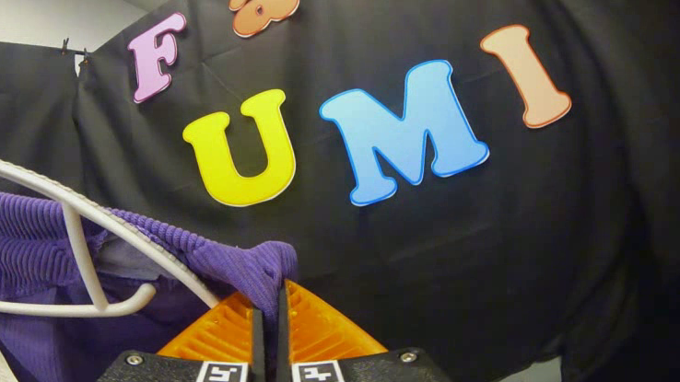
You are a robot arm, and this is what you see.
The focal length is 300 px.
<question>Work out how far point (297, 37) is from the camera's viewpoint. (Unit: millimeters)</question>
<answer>668 mm</answer>
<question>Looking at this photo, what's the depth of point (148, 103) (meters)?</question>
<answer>0.750 m</answer>
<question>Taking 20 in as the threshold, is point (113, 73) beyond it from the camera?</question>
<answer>Yes</answer>
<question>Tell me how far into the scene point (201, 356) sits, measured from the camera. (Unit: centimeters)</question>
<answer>8.0 cm</answer>
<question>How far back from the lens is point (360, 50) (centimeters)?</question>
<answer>64.3 cm</answer>
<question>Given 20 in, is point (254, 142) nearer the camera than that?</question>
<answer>No</answer>
